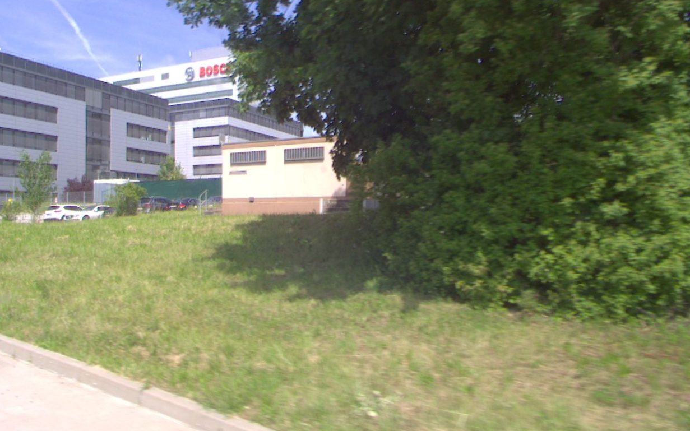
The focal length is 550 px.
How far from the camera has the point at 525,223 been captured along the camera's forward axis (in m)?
7.13

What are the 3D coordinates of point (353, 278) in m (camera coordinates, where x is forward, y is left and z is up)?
(8.54, -0.11, -0.94)

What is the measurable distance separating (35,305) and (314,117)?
773 centimetres

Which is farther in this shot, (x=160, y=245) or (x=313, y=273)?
(x=160, y=245)

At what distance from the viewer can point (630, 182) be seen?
6230mm

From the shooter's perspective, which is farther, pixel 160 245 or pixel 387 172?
pixel 160 245

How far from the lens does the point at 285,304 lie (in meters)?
6.85

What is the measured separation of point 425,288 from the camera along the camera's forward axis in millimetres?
7294

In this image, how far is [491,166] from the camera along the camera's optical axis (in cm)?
662

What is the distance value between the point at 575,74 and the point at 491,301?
2576 mm

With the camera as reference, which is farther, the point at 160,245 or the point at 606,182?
the point at 160,245

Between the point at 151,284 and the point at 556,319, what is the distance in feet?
17.9

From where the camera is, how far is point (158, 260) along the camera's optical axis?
10.3 m

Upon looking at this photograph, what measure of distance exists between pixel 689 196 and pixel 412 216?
3.23 meters

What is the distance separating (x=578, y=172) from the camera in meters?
6.26

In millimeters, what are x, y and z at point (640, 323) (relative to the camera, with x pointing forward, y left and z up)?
(5966, -2951, -1045)

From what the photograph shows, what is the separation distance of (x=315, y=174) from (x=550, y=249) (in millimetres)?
18257

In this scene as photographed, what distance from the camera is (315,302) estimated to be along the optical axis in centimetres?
694

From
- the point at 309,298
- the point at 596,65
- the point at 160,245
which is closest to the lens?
the point at 596,65

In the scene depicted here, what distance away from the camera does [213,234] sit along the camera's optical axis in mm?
14625

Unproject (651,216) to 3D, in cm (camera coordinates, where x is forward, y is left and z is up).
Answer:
(619, -316, -1)

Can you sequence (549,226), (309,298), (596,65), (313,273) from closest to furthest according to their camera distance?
(596,65) < (549,226) < (309,298) < (313,273)

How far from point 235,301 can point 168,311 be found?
94cm
